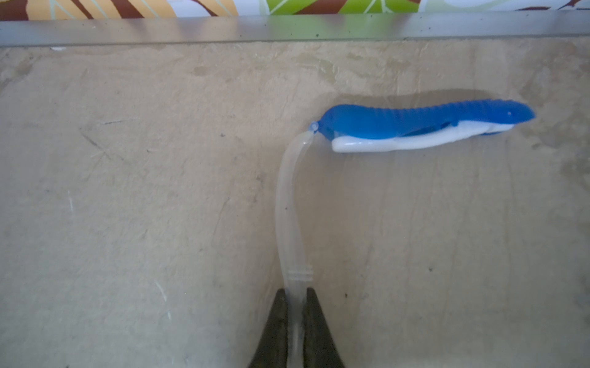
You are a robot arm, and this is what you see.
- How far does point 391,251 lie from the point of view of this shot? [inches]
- 4.0 inches
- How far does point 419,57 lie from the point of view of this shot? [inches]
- 4.9 inches
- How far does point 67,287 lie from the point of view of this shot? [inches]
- 3.8 inches
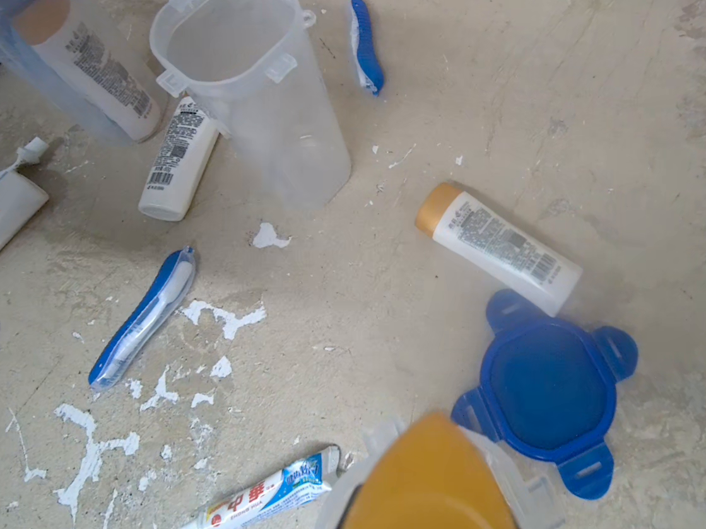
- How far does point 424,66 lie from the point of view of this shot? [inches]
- 15.0 inches
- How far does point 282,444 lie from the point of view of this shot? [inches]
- 11.6 inches
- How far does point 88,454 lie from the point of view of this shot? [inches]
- 12.8 inches
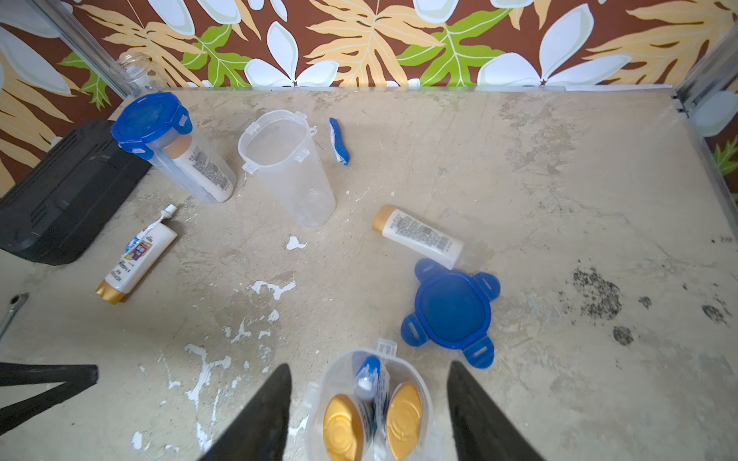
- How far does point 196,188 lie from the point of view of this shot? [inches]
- 15.8 inches
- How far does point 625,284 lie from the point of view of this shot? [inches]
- 11.8 inches
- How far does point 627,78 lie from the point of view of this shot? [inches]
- 17.6 inches
